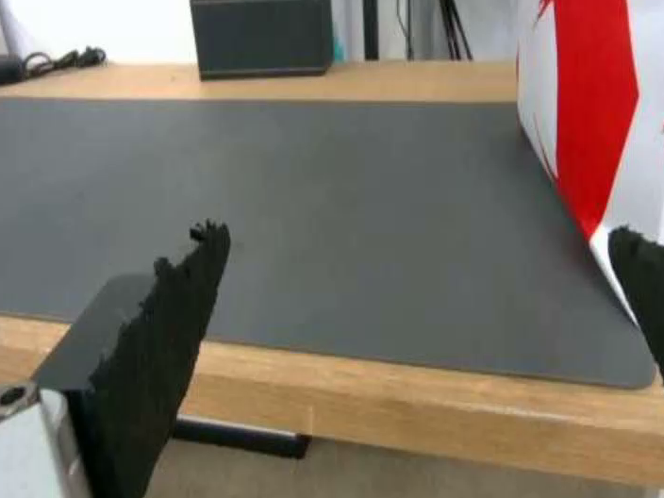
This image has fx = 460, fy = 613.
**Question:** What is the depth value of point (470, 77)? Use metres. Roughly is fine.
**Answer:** about 0.63 m

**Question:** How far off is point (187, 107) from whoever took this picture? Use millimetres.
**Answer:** about 600 mm

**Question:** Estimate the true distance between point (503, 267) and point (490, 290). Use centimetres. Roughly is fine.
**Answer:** about 2 cm

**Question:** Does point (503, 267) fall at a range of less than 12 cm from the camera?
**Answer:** no

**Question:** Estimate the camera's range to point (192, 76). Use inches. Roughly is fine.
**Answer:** about 31 in

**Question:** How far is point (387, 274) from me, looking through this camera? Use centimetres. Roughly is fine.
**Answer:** about 26 cm

